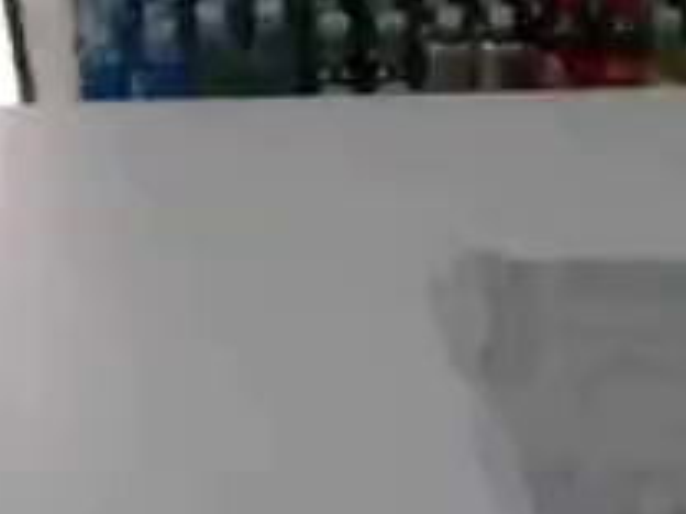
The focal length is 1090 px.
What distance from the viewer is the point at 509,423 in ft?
1.277

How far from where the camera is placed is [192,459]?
14.79 inches

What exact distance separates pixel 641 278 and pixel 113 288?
0.748 feet

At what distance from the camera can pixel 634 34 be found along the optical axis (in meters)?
1.398

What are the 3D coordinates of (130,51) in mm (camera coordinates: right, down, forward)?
(-261, -252, 1390)

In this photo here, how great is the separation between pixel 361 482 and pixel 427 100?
31.9cm

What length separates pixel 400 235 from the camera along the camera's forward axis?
0.507 meters

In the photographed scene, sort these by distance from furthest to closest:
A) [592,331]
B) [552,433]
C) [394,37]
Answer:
1. [394,37]
2. [592,331]
3. [552,433]

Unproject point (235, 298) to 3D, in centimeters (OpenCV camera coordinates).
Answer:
(-4.4, 1.8, 46.2)

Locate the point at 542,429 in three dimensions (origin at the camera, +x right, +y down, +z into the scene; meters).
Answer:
(0.072, 0.063, 0.387)

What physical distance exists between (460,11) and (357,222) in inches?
36.86

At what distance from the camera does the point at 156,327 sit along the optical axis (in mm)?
443

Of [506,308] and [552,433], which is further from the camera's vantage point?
[506,308]

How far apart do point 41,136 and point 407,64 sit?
0.862 meters

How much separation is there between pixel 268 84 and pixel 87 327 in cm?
99.0

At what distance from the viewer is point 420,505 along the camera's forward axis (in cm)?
35.4

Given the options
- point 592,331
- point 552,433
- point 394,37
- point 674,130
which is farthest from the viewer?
point 394,37

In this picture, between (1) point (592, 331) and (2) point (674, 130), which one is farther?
(2) point (674, 130)

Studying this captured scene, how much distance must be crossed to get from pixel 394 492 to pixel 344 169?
23.8 cm

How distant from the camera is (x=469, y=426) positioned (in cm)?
38.8

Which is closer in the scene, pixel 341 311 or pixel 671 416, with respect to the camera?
pixel 671 416

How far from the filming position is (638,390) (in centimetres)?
40.5

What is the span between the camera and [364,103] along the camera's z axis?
63.0 cm
